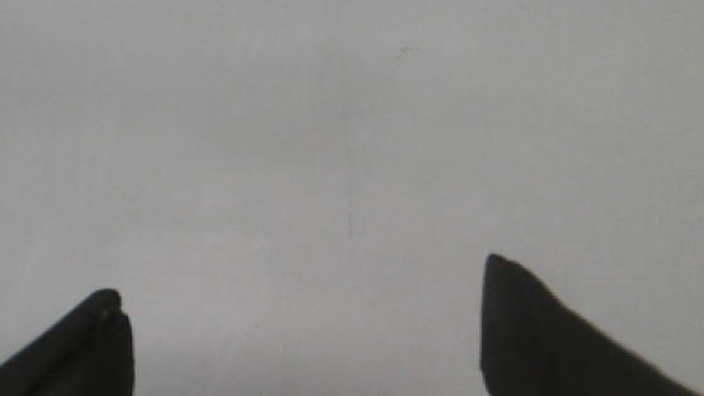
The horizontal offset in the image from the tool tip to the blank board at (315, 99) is 0.4 cm right.
